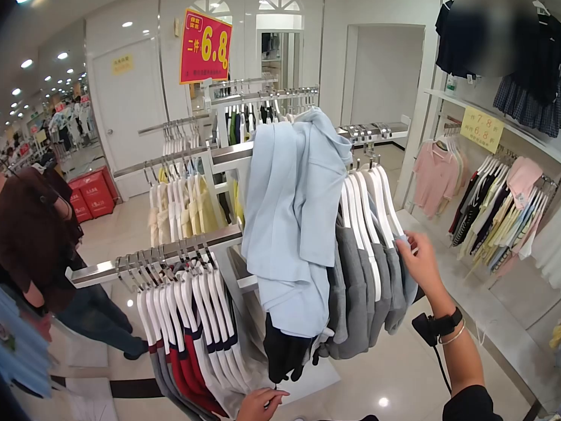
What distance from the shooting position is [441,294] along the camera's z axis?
1.024 feet

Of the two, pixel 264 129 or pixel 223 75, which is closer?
pixel 264 129

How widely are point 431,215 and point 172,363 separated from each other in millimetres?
1788

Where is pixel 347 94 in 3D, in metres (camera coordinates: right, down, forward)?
(0.912, -1.660, 2.942)

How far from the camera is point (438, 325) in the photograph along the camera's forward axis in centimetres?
31.2

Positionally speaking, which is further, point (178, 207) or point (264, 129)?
point (178, 207)

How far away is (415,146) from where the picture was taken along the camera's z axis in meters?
1.904

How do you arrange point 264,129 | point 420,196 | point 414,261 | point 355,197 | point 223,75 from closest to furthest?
point 264,129 → point 414,261 → point 355,197 → point 223,75 → point 420,196

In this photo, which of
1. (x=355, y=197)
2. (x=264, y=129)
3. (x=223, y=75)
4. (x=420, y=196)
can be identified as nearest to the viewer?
(x=264, y=129)

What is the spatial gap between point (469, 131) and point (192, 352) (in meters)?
1.679

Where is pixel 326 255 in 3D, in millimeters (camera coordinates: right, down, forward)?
(72, 73, 365)

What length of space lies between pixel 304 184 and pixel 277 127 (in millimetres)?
94

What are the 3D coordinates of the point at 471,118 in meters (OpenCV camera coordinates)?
(1.140, -0.563, 0.986)

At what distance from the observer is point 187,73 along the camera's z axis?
0.507 m

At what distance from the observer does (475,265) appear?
3.920ft

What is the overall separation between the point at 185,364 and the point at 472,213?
1.569 m

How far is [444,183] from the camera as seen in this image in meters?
1.317

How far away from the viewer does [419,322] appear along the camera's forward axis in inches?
13.55

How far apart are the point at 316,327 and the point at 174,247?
0.272m

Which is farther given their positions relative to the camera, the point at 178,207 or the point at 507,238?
the point at 507,238

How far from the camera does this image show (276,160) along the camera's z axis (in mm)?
318

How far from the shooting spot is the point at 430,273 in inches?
13.21

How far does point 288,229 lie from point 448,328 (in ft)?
1.068
